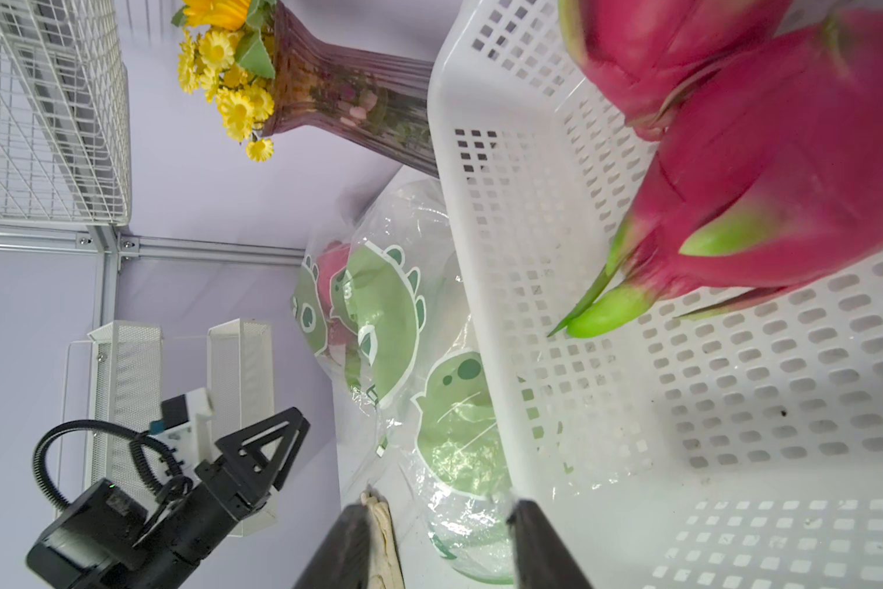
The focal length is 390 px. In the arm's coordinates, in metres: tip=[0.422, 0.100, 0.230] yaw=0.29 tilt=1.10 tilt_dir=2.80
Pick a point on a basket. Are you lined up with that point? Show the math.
Basket: pixel (732, 442)
Where the gripper would land if lowered straight down: (779, 426)
Offset right in the picture ≈ -0.021 m
Offset up in the picture ≈ -0.012 m
Picture right, in the arm's axes = (cos(yaw), sin(yaw)) = (cos(0.29), sin(0.29)) = (0.958, 0.286)
Picture up, in the arm's axes = (-sin(yaw), cos(yaw)) = (-0.286, 0.958)
Move = offset right × picture right + offset up × picture up = -0.021 × (0.958, 0.286) + (-0.012) × (-0.286, 0.958) = (-0.017, -0.018) m
Goal = tip + move = (0.422, 0.100) + (-0.017, -0.018) = (0.405, 0.082) m
Distance to move = √((-0.017)² + (-0.018)²) = 0.025 m
Lined up (within 0.02 m)? 0.025 ≥ 0.02, so no
